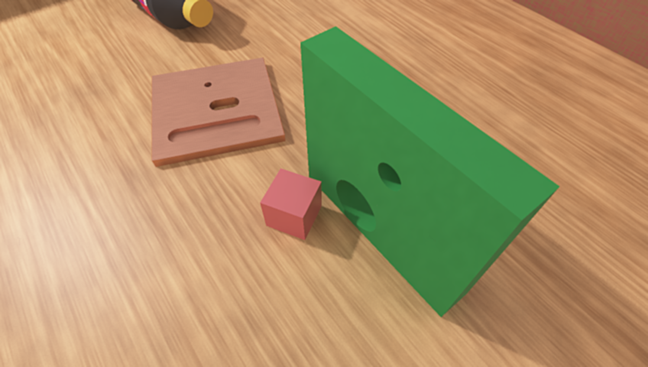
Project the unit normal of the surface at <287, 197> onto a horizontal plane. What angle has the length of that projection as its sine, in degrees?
Approximately 0 degrees.
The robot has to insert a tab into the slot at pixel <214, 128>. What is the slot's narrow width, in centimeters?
Approximately 2 cm.
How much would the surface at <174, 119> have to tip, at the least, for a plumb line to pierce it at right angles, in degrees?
Approximately 0 degrees.
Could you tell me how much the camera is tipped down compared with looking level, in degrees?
Approximately 55 degrees.
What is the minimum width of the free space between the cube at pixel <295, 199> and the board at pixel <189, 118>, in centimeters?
Approximately 6 cm.
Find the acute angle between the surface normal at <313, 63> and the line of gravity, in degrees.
Approximately 90 degrees.
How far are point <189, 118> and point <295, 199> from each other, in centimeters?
Approximately 16 cm.
